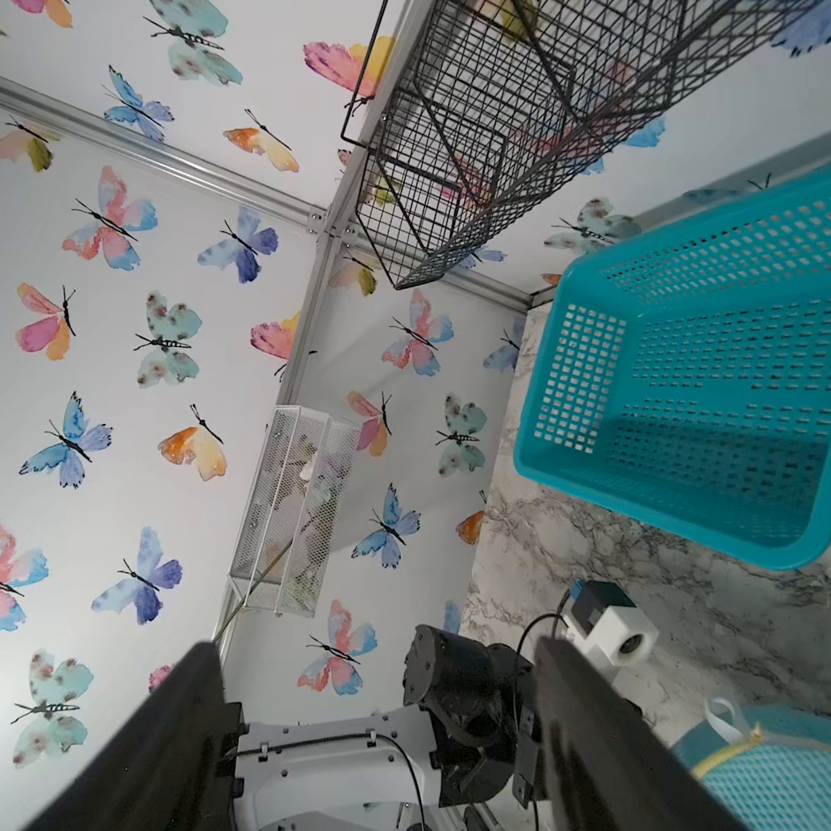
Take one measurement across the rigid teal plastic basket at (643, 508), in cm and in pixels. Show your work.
Actual size ≈ 25.8 cm
Edges: (684, 537), (764, 193)
Size in the image = √((764 − 684)² + (537 − 193)²) = 353 px
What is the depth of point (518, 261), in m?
0.794
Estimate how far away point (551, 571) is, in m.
0.643
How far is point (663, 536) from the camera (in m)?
0.502
